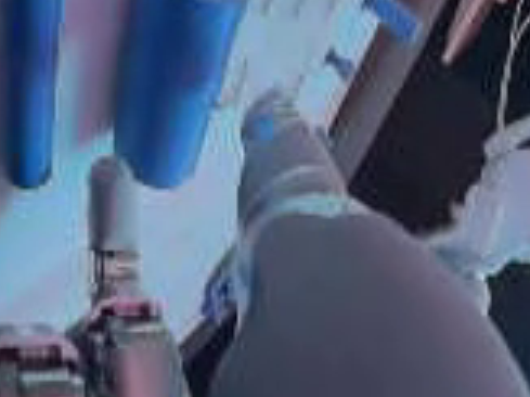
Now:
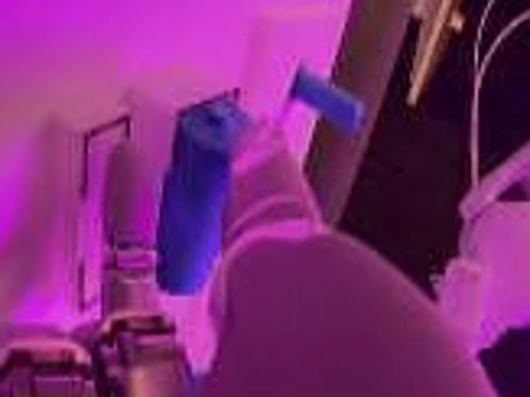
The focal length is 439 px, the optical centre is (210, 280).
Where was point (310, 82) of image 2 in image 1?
out of view
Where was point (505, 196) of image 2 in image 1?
[526, 145]
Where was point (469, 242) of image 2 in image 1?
[490, 176]
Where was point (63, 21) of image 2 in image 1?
out of view
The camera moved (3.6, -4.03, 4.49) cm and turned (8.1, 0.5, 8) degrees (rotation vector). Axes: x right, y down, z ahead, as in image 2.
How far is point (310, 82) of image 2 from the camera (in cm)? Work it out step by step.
Match in image 1: out of view, so can't triangulate
Depth by eye ≈ 24.0 cm
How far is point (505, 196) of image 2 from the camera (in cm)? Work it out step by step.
Match in image 1: (526, 145)
Lens distortion: too large to triangulate
Depth by eye ≈ 33.5 cm
